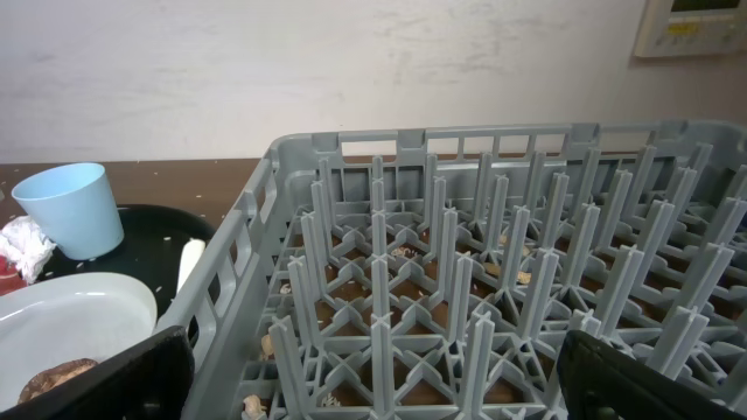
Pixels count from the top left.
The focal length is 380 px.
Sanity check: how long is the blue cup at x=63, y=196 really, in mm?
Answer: about 102 mm
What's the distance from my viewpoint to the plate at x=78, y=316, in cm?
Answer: about 32.2 cm
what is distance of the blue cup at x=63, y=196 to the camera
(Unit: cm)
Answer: about 35.2 cm
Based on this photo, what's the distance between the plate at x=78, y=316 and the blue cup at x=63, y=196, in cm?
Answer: about 11.5 cm
